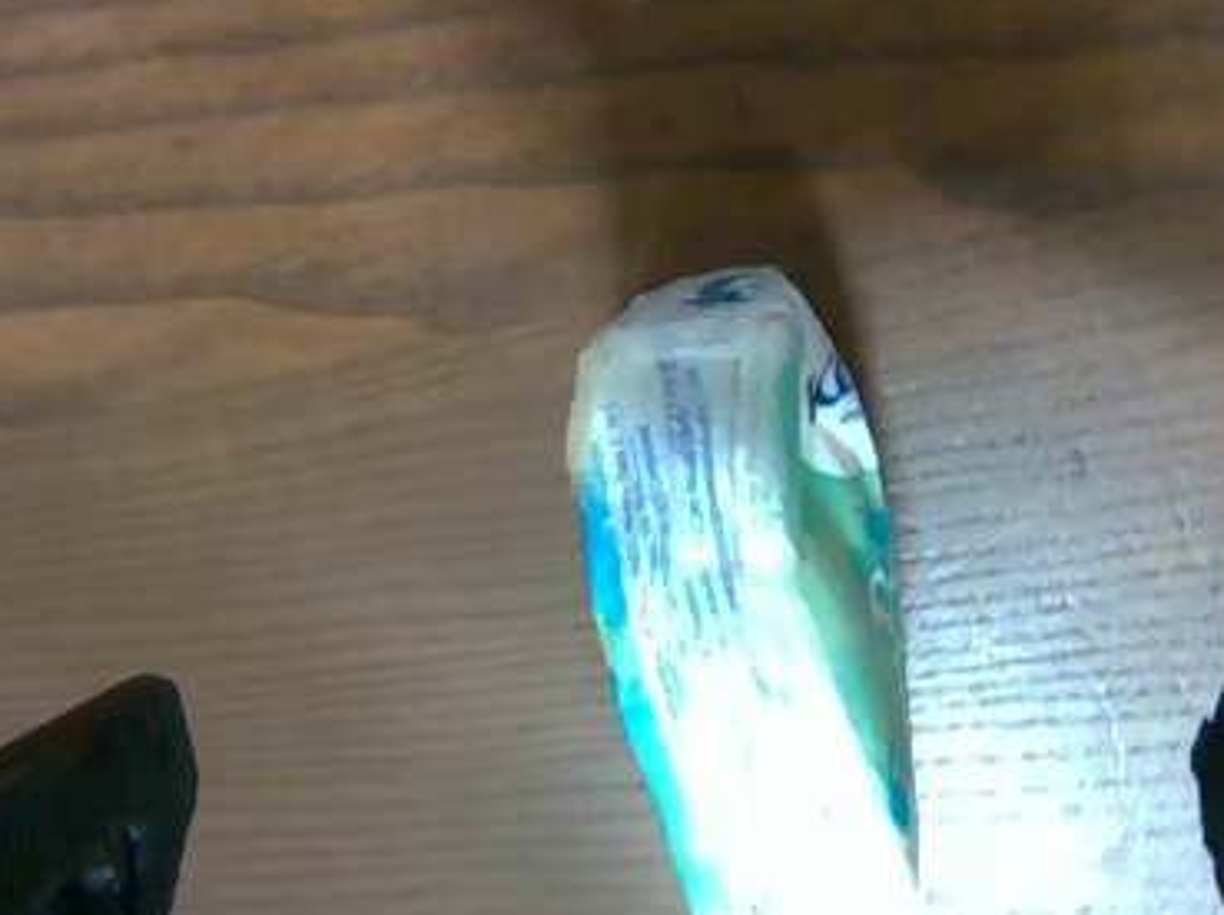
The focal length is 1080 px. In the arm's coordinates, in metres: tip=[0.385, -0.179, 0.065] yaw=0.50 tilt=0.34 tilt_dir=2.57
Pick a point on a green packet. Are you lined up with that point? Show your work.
Green packet: at (718, 439)
Spot straight below the gripper: (712, 635)
Error right in the picture ≈ -0.001 m
Error up in the picture ≈ 0.022 m
Picture right, in the arm's axes = (cos(yaw), sin(yaw)) = (cos(0.50), sin(0.50)) = (0.878, 0.479)
Picture up, in the arm's axes = (-sin(yaw), cos(yaw)) = (-0.479, 0.878)
Move = error right × picture right + error up × picture up = -0.001 × (0.878, 0.479) + 0.022 × (-0.479, 0.878) = (-0.011, 0.019) m
Target = tip + move = (0.385, -0.179) + (-0.011, 0.019) = (0.374, -0.160) m
Length of the move = √((-0.011)² + 0.019²) = 0.022 m
Lined up (within 0.02 m)? 0.022 ≥ 0.02, so no
